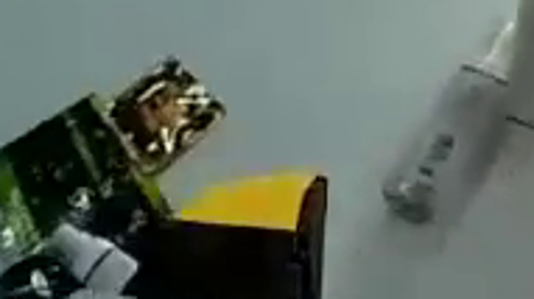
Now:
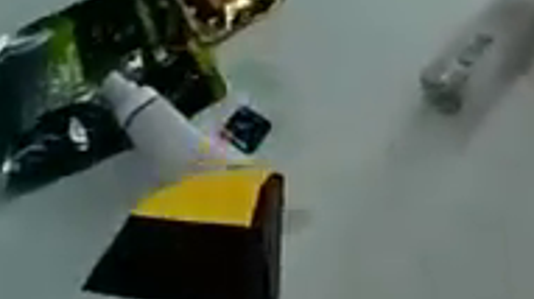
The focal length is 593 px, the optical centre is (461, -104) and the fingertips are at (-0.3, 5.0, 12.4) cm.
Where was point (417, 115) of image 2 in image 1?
[384, 230]
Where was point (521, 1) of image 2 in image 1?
[477, 88]
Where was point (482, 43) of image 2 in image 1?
[442, 146]
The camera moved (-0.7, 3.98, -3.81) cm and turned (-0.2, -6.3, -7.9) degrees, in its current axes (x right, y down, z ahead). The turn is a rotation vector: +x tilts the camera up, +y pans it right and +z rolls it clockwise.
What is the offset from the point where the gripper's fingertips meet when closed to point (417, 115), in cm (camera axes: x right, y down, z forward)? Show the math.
Same point in image 1: (384, 230)
Lens distortion: too large to triangulate
Depth by eye ≈ 29.7 cm
Right of the camera ≈ -2.3 cm
Down from the camera ≈ 11.6 cm
Offset = (right, down, depth) - fingertips = (-2.3, 11.6, 29.7) - (-0.3, 5.0, 12.4) = (-2.0, 6.6, 17.3) cm
Between the fingers? no
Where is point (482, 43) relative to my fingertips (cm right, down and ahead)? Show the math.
Same point in image 1: (442, 146)
Lens distortion: too large to triangulate
Depth by eye ≈ 30.3 cm
Right of the camera ≈ 1.1 cm
Down from the camera ≈ 7.7 cm
Offset = (right, down, depth) - fingertips = (1.1, 7.7, 30.3) - (-0.3, 5.0, 12.4) = (1.4, 2.7, 17.9) cm
Between the fingers? no
